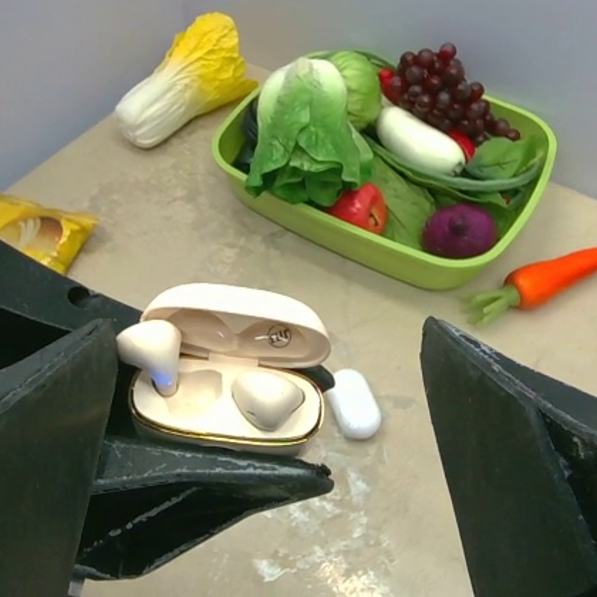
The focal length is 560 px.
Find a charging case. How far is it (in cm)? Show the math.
Location: (239, 330)
Endpoints: (221, 445), (242, 287)
Apparent size = sqrt((242 - 221)**2 + (445 - 287)**2) = 159 px
Actual size ~ 4.3 cm
Distance from the camera = focal length * actual size / apparent size = 560 * 4.3 / 159 = 15.1 cm
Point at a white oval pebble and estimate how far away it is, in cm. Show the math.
Location: (353, 401)
Endpoints: (339, 372), (367, 437)
Apparent size = sqrt((367 - 339)**2 + (437 - 372)**2) = 71 px
Actual size ~ 6.4 cm
Distance from the camera = focal length * actual size / apparent size = 560 * 6.4 / 71 = 50.5 cm
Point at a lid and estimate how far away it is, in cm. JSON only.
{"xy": [267, 327], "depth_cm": 15.6}
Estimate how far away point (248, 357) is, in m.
0.166
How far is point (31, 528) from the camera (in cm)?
9.6
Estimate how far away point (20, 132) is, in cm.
75.3
